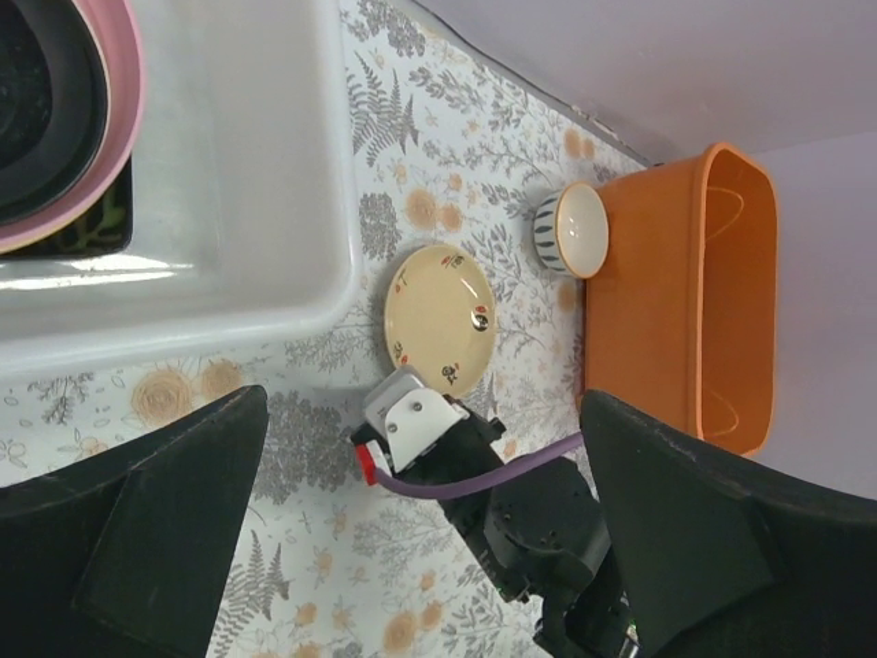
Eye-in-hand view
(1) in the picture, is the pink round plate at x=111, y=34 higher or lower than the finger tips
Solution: Higher
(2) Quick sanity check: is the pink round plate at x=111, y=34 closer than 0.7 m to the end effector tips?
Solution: Yes
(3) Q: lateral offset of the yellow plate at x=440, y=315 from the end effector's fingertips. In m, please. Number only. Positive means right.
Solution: 0.012
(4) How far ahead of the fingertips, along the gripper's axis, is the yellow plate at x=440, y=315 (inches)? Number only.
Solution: 10.8
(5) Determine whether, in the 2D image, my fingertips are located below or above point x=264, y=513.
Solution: Above
